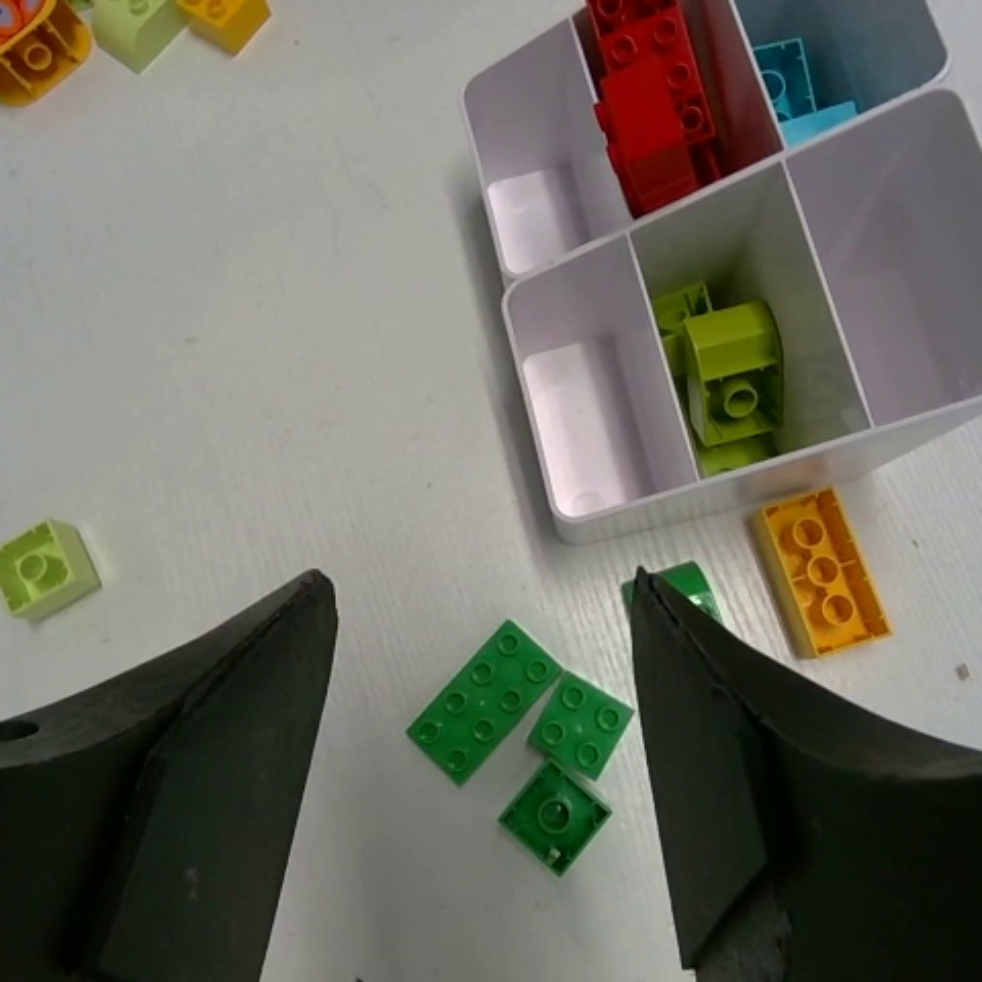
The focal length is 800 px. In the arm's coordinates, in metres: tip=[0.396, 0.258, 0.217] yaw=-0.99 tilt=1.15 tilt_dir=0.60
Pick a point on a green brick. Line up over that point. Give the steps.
Green brick: at (508, 674)
Spot straight below the gripper: (520, 662)
Offset right in the image ≈ -0.005 m
Offset up in the image ≈ -0.005 m
Image right, in the arm's axes = (cos(yaw), sin(yaw)) = (cos(-0.99), sin(-0.99)) = (0.549, -0.836)
Image up, in the arm's axes = (-sin(yaw), cos(yaw)) = (0.836, 0.549)
Move = offset right × image right + offset up × image up = -0.005 × (0.549, -0.836) + (-0.005) × (0.836, 0.549) = (-0.007, 0.001) m
Target = tip + move = (0.396, 0.258) + (-0.007, 0.001) = (0.389, 0.259) m
Length of the move = √((-0.007)² + 0.001²) = 0.007 m
Lined up already (within 0.02 m)? 0.007 < 0.02, so yes
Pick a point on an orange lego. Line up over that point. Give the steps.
Orange lego: at (827, 594)
Spot straight below the gripper: (520, 662)
Offset right in the image ≈ 0.126 m
Offset up in the image ≈ 0.028 m
Image right, in the arm's axes = (cos(yaw), sin(yaw)) = (cos(-0.99), sin(-0.99)) = (0.549, -0.836)
Image up, in the arm's axes = (-sin(yaw), cos(yaw)) = (0.836, 0.549)
Move = offset right × image right + offset up × image up = 0.126 × (0.549, -0.836) + 0.028 × (0.836, 0.549) = (0.093, -0.090) m
Target = tip + move = (0.396, 0.258) + (0.093, -0.090) = (0.489, 0.168) m
Length of the move = √(0.093² + (-0.090)²) = 0.129 m
Lined up already (within 0.02 m)? 0.129 ≥ 0.02, so no
